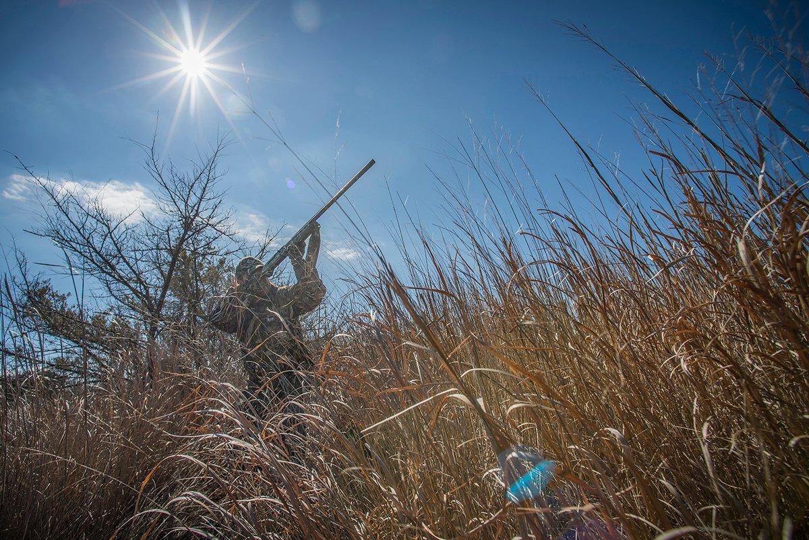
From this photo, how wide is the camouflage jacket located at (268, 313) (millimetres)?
646
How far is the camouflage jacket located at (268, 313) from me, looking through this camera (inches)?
99.7
